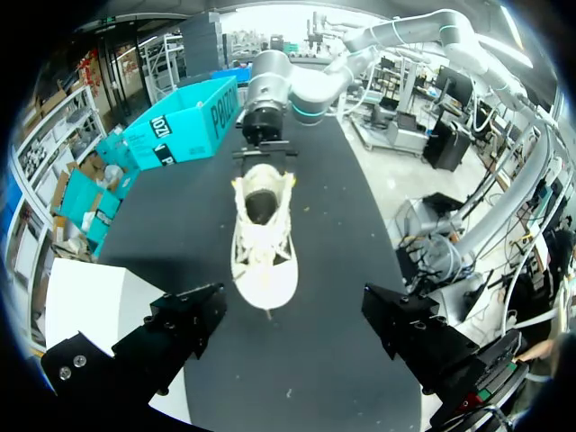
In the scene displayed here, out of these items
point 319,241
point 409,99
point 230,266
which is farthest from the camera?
point 409,99

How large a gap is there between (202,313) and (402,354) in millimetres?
88

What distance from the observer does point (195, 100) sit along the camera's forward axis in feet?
2.062

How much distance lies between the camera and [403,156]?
72.89 inches

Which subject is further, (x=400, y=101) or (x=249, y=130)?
(x=400, y=101)

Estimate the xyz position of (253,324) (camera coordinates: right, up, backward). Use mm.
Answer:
(-58, -150, -243)

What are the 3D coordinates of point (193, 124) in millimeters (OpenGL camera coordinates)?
(-248, 238, -378)

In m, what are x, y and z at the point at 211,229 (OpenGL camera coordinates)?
(-0.155, -0.016, -0.333)

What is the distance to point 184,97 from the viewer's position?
603 millimetres

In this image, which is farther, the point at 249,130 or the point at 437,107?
the point at 437,107

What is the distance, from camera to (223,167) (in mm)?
439

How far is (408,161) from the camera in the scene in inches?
70.89

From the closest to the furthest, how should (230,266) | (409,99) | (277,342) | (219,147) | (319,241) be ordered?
(277,342) < (230,266) < (319,241) < (219,147) < (409,99)

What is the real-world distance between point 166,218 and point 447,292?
1155 millimetres

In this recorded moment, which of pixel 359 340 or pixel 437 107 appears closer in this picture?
pixel 359 340

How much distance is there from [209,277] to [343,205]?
28.8 cm

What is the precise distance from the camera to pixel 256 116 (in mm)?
316

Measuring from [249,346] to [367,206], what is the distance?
0.344 metres

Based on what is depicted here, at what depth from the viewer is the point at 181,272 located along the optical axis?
280 millimetres

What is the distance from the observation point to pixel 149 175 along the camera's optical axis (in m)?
0.425

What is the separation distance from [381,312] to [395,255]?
285 millimetres

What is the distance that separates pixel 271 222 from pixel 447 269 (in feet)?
3.279

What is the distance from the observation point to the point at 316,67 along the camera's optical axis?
1.633m
